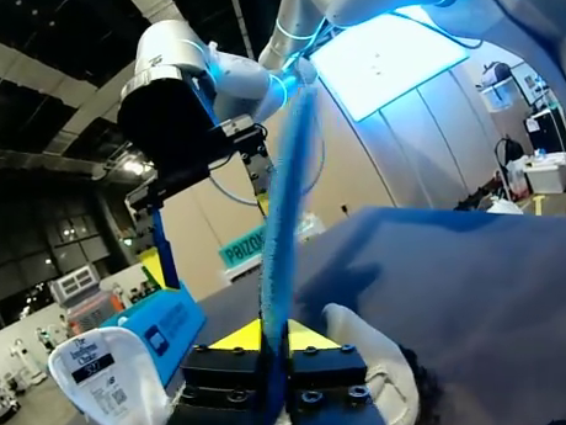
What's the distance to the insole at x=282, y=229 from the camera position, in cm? 9.8 centimeters
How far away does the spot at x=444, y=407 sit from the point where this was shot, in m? 0.120 meters
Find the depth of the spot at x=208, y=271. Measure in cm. 247.3 centimeters
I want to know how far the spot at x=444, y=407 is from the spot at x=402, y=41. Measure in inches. 78.3 inches
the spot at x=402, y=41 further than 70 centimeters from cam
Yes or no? Yes
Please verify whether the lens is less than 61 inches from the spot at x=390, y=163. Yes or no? No
